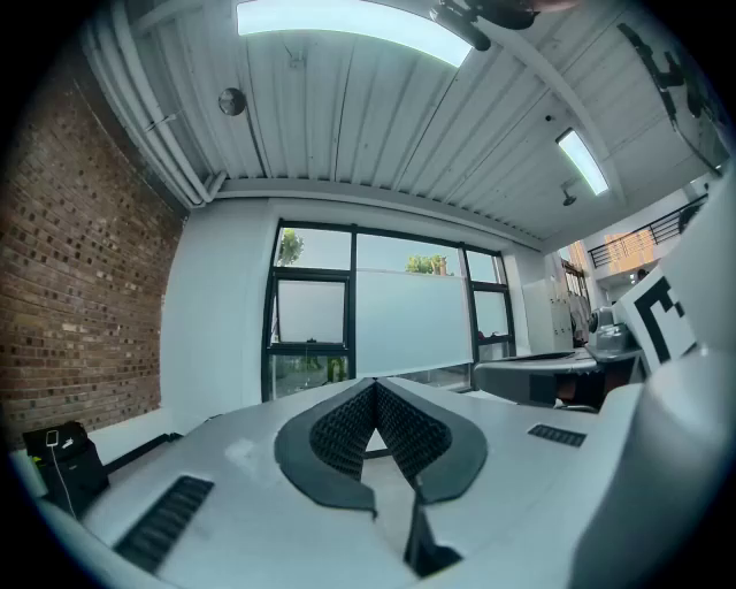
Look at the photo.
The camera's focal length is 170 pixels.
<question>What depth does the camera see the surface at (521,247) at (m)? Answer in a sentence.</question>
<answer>Measured from the camera, the surface at (521,247) is 2.52 m away.</answer>
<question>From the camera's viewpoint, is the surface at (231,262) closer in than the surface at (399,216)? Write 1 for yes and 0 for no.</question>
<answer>1</answer>
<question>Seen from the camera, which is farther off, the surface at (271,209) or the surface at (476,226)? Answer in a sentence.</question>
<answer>From the camera's viewpoint, the farther of the surface at (271,209) and the surface at (476,226) is the surface at (476,226).</answer>
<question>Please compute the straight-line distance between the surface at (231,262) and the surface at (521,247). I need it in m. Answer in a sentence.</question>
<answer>The real-world distance between the surface at (231,262) and the surface at (521,247) is approximately 4.25 m.</answer>
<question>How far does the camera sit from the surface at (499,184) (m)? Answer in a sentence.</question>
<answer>Measured from the camera, the surface at (499,184) is 1.61 m away.</answer>
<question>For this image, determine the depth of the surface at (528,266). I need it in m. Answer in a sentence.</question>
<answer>Measured from the camera, the surface at (528,266) is 2.46 m away.</answer>
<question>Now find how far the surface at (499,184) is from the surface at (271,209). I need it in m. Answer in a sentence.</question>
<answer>The estimated distance from the surface at (499,184) to the surface at (271,209) is 2.66 m.</answer>
